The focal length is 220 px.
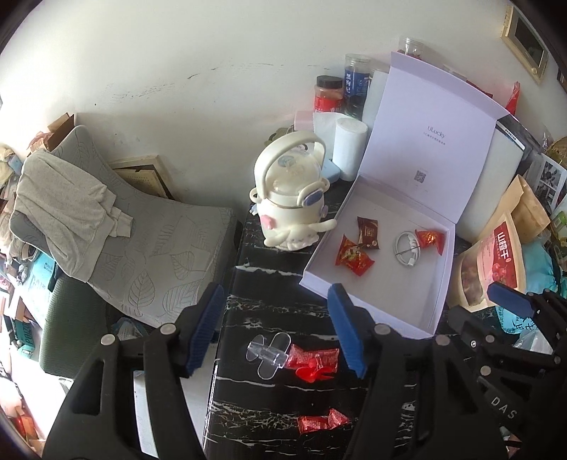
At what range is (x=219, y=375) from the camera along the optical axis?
257 millimetres

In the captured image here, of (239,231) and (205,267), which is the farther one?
(239,231)

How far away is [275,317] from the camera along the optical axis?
11.93 inches

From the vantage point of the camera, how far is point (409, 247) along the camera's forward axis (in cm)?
33.9

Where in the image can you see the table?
(269, 418)

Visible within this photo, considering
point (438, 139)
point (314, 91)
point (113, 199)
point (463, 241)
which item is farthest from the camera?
point (113, 199)

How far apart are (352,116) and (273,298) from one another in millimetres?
357

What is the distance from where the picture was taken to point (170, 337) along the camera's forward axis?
0.221 ft

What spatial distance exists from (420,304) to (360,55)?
0.505m

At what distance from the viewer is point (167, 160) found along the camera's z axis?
2.305 ft

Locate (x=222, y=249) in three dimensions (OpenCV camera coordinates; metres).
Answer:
(-0.176, 0.073, 0.699)

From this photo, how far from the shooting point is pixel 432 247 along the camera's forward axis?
0.336 meters

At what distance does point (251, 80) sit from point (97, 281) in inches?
29.55

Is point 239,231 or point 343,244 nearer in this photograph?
point 343,244

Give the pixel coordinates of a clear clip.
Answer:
(269, 354)

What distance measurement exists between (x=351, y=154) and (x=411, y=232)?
184 mm

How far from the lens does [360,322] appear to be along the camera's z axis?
0.078 m

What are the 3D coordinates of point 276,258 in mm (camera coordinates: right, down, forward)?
(1, 51, 355)

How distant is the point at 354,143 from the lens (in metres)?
0.352
